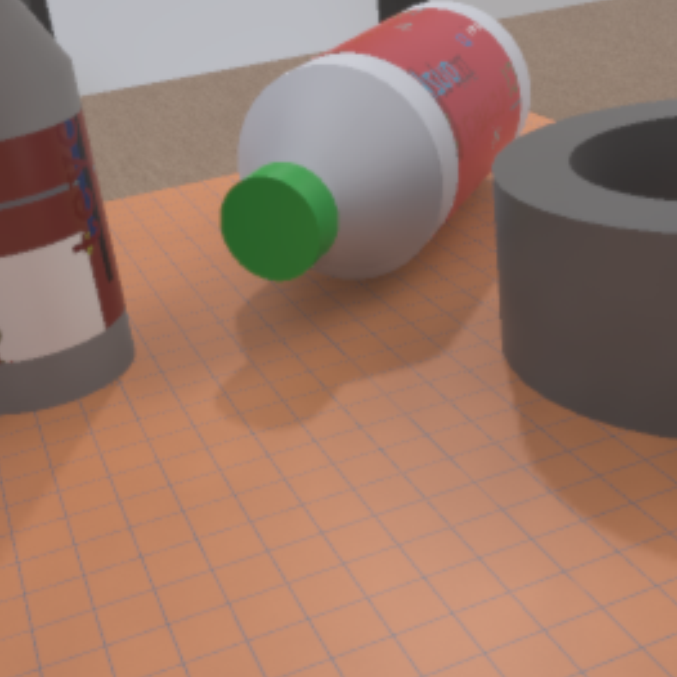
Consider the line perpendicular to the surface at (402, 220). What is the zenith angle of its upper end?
73°
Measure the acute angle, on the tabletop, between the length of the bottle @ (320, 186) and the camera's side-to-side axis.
67°
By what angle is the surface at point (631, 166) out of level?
90°
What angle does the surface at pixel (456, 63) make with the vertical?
43°
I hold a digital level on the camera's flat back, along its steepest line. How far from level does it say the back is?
65°
